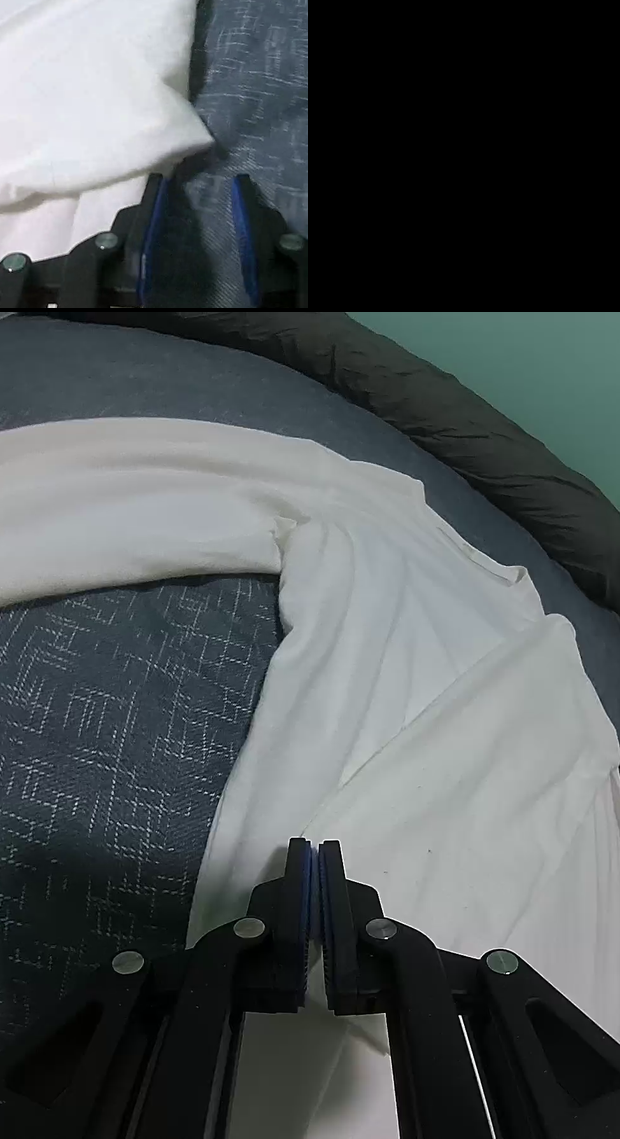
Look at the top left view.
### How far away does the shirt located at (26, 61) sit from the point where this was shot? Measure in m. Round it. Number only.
0.17

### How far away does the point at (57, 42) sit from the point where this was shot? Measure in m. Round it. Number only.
0.17

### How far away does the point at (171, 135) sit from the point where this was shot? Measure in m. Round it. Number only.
0.12

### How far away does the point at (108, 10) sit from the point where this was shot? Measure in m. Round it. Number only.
0.17

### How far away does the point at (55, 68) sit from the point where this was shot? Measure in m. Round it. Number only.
0.16

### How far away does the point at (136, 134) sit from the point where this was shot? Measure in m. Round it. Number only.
0.13

